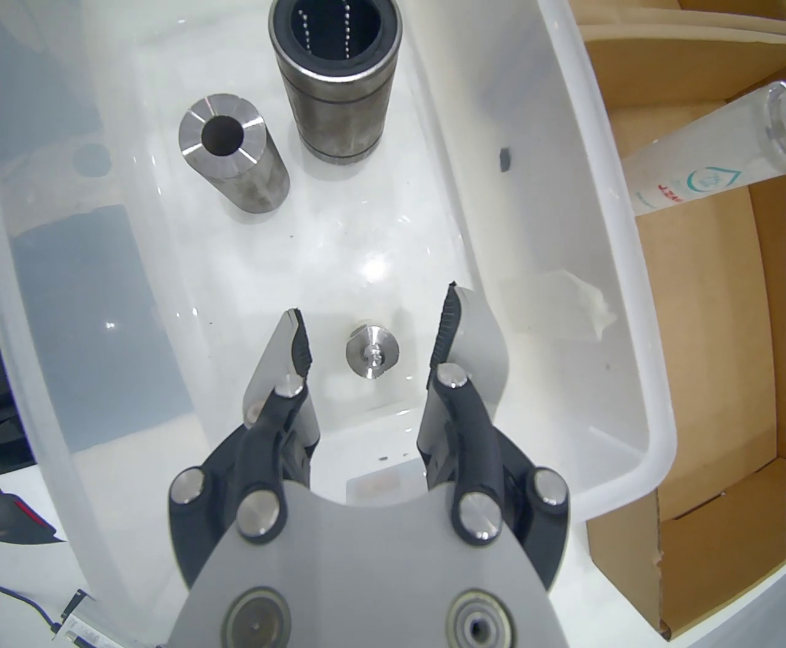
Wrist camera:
The taller dark bearing at pixel <336, 83> sits 10.9 centimeters from the camera.
The slotted steel sleeve at pixel <234, 162> has a width of 3.6 centimeters.
From the viewpoint of this photo, the slotted steel sleeve at pixel <234, 162> is 12.6 centimeters away.
